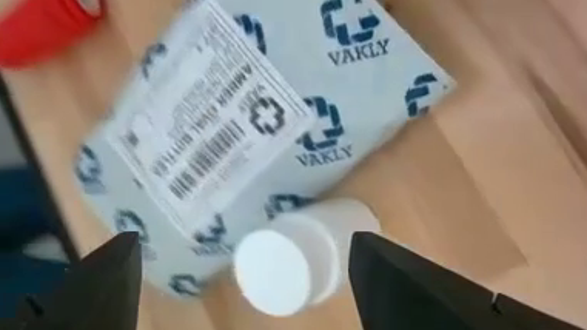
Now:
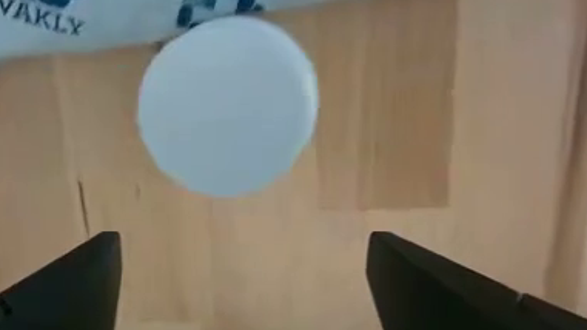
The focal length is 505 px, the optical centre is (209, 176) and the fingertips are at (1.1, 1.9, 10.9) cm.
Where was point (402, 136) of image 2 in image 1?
[461, 224]
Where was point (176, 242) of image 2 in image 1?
out of view
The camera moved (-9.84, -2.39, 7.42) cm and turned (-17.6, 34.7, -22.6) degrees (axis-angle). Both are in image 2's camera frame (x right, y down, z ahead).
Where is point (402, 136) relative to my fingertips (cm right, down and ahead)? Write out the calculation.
Same point in image 1: (461, 224)
Lens distortion: small
Without the rotation = (461, 224) rotated by (17.6, -34.7, 22.6) degrees = (138, 96)
Disparity in x = 138 - 402 = -264 px
Pixels from centre = 138 - 209 = -71 px
Depth = (focal length * move right - pixels from centre * move ahead) / disparity = (505 * (-9.84) - (-71) * 7.42) / (-264) = (-4969.2 - (-526.82)) / (-264) = -4442.38 / (-264) = 16.8 cm
Right of the camera = (x - centre x) * depth / focal length = (402 - 209) * 16.8 / 505 = 6.4 cm
Down from the camera = (y - centre y) * depth / focal length = (136 - 176) * 16.8 / 505 = -1.3 cm
From the fingertips = (right, down, depth) - fingertips = (6.4, -1.3, 16.8) - (1.1, 1.9, 10.9) = (5.3, -3.2, 5.9) cm
If I closed now, would that point be between the fingertips? no
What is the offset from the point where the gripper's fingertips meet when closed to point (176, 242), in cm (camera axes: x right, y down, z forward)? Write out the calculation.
Same point in image 1: out of view, so can't triangulate
Estimated depth ~ 19.2 cm
Right of the camera = (x - centre x) * depth / focal length = (176 - 209) * 19.2 / 505 = -1.3 cm
Down from the camera = (y - centre y) * depth / focal length = (242 - 176) * 19.2 / 505 = 2.5 cm
From the fingertips = (right, down, depth) - fingertips = (-1.3, 2.5, 19.2) - (1.1, 1.9, 10.9) = (-2.4, 0.6, 8.3) cm
If I closed now, would that point be between the fingertips? no
